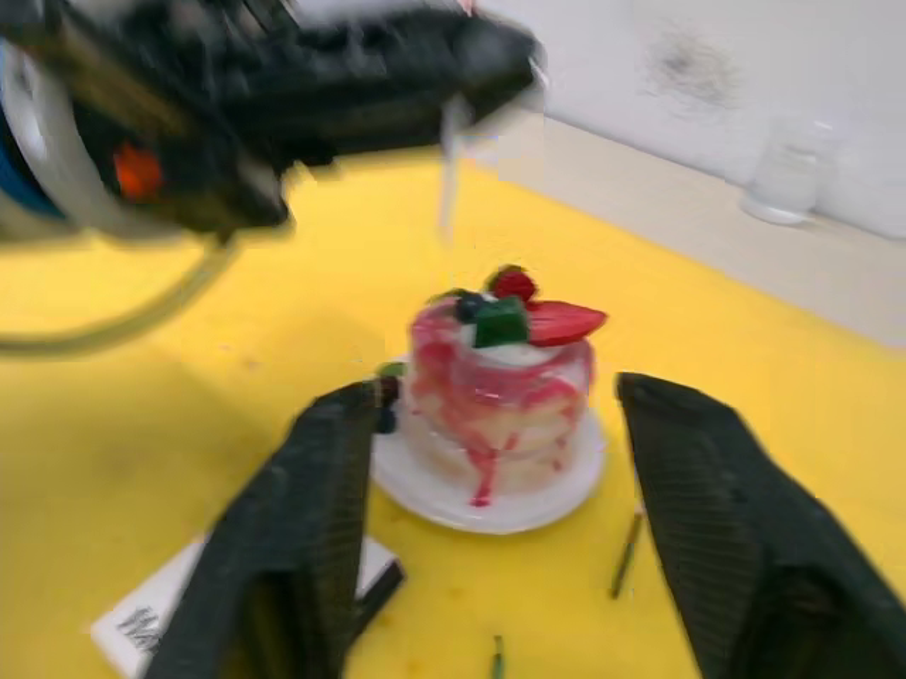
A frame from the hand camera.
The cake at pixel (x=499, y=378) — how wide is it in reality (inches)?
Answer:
3.0 inches
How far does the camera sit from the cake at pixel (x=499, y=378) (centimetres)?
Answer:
21.2 centimetres
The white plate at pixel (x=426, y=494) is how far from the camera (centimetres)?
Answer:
23.3 centimetres
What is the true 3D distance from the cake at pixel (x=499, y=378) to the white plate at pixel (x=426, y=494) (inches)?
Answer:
2.4 inches
